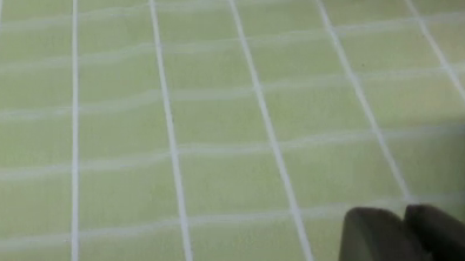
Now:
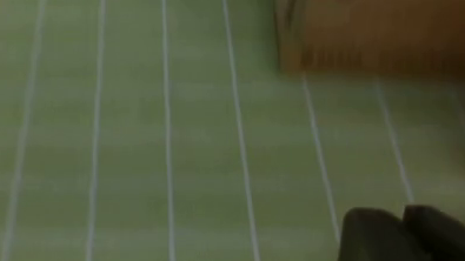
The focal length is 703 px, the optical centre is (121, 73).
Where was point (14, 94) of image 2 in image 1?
out of view
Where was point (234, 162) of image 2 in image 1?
[239, 68]
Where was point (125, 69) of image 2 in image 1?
out of view
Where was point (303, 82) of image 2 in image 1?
out of view
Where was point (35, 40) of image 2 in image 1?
out of view
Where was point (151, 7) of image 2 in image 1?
out of view
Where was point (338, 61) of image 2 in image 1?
out of view
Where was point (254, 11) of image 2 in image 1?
out of view
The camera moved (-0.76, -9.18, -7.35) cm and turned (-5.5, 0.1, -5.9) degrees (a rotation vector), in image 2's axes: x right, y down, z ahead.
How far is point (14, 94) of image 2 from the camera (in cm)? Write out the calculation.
In image 1: out of view, so can't triangulate
Depth by eye ≈ 51.1 cm
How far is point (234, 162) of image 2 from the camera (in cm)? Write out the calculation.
In image 1: (239, 68)
Lens distortion: small
With the camera's turn undone = (239, 68) rotated by (5.5, -0.1, 5.9) degrees = (242, 13)
Shift in y = 13 - 162 = -149 px
Pixels from centre = 13 - 73 = -60 px
Depth = (focal length · move down - pixels from centre · move ahead) / shift = (703 · (-9.18) - (-60) · (-7.35)) / (-149) = (-6453.54 - 441) / (-149) = -6894.54 / (-149) = 46.3 cm
